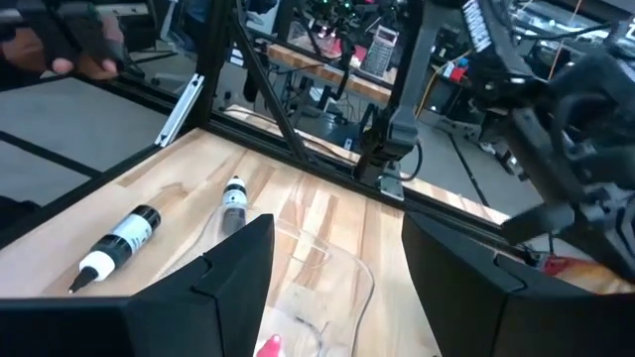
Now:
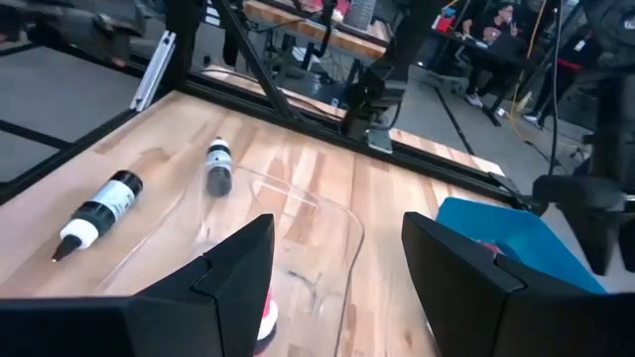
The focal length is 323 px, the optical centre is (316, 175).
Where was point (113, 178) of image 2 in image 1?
[133, 212]
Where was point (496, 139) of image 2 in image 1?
[510, 189]
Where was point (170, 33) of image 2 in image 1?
[199, 76]
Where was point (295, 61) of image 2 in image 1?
[311, 101]
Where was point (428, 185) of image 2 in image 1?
hidden
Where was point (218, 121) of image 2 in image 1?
[237, 160]
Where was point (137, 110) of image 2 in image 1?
[161, 146]
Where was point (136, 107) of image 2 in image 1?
[160, 143]
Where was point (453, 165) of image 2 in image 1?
[466, 215]
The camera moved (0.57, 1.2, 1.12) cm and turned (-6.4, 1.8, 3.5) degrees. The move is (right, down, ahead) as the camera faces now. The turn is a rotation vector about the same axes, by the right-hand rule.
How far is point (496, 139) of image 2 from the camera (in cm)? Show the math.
Match in image 1: (510, 189)
Lens distortion: small
Corrected for the turn = (510, 189) rotated by (6.4, -1.8, -3.5) degrees = (496, 142)
Parallax in y = 142 − 139 = 3 px, too small to triangulate
Estimated depth ≈ 370.7 cm
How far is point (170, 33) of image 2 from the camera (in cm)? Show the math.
Match in image 1: (199, 76)
Lens distortion: small
Corrected for the turn = (199, 76) rotated by (6.4, -1.8, -3.5) degrees = (175, 42)
Parallax in y = 42 − 33 = 9 px, too small to triangulate
Estimated depth ≈ 55.7 cm
